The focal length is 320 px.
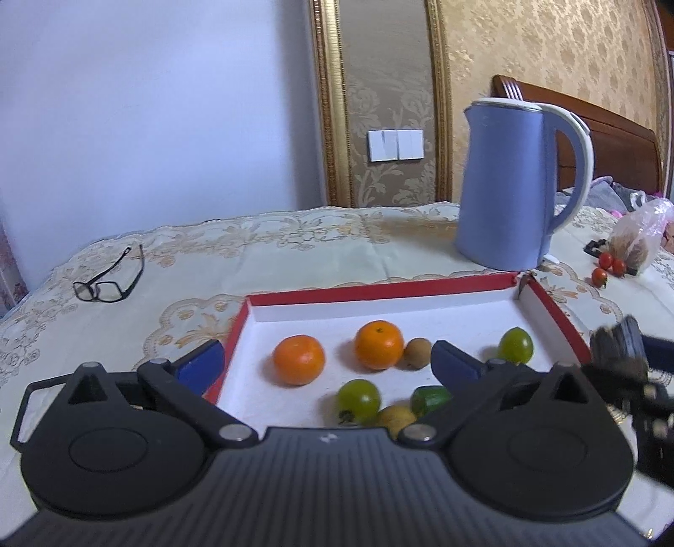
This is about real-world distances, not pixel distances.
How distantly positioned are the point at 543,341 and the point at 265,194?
2.719ft

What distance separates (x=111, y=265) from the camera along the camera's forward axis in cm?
49.5

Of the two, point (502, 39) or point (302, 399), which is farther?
point (502, 39)

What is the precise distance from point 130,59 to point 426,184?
0.99 metres

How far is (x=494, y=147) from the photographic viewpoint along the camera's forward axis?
0.34 metres

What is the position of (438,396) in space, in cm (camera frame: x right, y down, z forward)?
(7.8, 9.2, 19.8)

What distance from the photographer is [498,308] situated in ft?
1.02

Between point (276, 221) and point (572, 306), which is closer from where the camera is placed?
point (572, 306)

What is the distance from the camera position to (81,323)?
1.113 ft

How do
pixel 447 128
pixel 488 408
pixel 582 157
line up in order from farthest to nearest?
pixel 447 128
pixel 582 157
pixel 488 408

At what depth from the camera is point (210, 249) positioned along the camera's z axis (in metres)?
0.52

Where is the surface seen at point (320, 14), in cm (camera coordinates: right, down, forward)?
(-1.8, -65.7, 62.4)

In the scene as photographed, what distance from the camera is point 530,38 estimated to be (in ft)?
2.58

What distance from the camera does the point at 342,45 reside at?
2.270 feet

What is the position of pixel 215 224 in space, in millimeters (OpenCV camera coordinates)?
(-236, -88, 629)

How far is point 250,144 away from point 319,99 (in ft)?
0.78

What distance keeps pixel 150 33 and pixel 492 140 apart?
93.2cm

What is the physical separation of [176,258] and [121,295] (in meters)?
0.13

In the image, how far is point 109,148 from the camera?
73.2 centimetres

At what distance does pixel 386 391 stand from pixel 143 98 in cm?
94.8

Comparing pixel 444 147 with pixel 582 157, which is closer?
pixel 582 157

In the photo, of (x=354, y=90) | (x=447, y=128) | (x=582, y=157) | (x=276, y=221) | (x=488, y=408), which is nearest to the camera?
(x=488, y=408)

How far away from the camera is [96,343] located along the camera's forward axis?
303 millimetres
